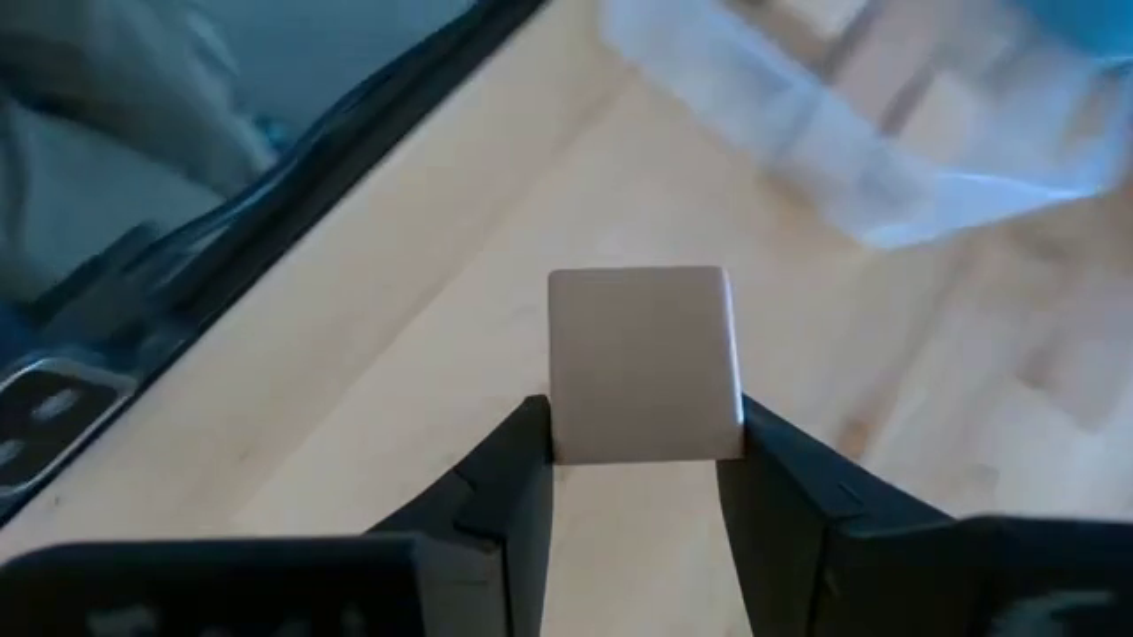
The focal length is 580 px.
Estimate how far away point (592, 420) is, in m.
0.085
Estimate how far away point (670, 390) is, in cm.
8.7
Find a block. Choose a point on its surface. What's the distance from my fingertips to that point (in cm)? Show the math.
Where the fingertips would meet: at (633, 416), depth ≈ 10.9 cm
Block: at (647, 407), depth ≈ 8.6 cm
Ahead = object depth − fingertip depth = 8.6 − 10.9 = -2.3 cm
Right of the fingertips ≈ 0.0 cm
Down from the fingertips ≈ -0.5 cm
Straight-line distance = √(ahead² + right² + down²) = √((-2.3)² + 0.0² + (-0.5)²) = 2.4 cm
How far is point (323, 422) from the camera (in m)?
0.202
